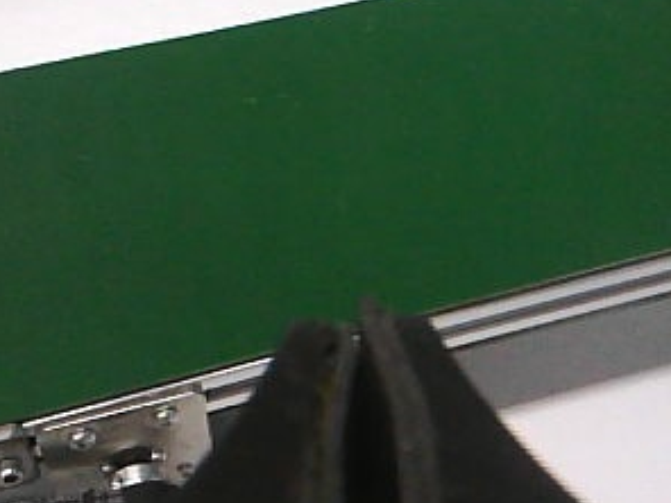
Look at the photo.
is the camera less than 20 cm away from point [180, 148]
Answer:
no
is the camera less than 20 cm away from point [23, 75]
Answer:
no
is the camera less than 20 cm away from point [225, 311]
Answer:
no
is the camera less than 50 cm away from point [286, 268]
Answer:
yes
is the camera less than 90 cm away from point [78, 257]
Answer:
yes
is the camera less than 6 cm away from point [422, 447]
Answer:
no
